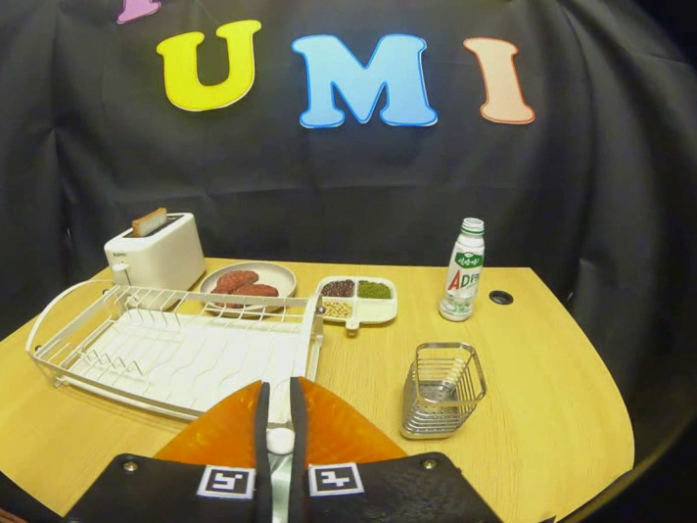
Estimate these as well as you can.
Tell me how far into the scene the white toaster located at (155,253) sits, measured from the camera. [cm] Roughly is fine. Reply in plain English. The camera sees the white toaster located at (155,253) at a depth of 50 cm.
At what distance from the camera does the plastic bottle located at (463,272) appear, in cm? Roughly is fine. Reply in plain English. Measured from the camera, the plastic bottle located at (463,272) is 50 cm away.
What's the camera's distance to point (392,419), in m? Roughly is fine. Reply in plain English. Point (392,419) sits 0.33 m from the camera.
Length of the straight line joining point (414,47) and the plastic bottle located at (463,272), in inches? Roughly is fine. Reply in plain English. The distance from point (414,47) to the plastic bottle located at (463,272) is 26 in.
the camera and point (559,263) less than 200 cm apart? yes
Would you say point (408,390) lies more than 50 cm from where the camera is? no
